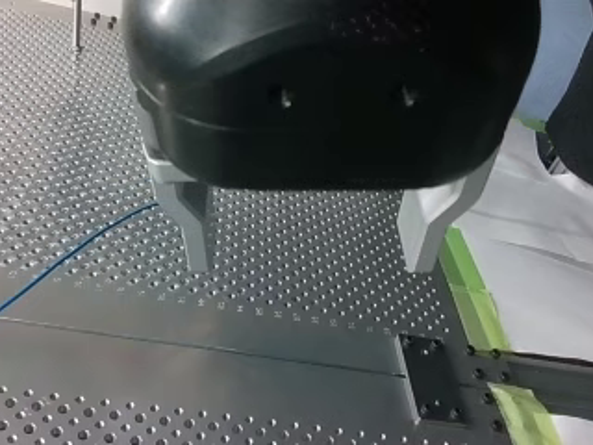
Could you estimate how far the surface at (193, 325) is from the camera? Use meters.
~0.533 meters.
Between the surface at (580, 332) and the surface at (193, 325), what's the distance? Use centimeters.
~46.8 centimeters.
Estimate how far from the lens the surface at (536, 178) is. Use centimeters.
~102.9 centimeters.
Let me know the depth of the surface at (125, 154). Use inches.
~28.1 inches.
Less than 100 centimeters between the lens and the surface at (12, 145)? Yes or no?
Yes.
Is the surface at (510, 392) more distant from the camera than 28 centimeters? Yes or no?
Yes.
